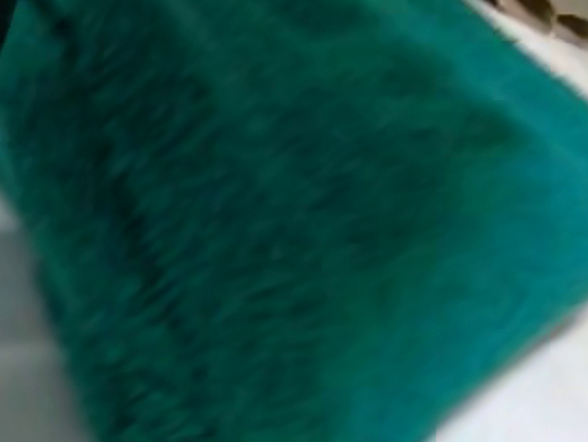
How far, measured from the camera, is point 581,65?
0.594 meters

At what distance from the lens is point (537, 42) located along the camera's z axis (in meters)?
0.535

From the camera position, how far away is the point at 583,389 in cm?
21.2

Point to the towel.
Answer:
(324,238)

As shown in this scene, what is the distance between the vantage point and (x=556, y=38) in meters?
0.609

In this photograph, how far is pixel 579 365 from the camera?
0.723 ft
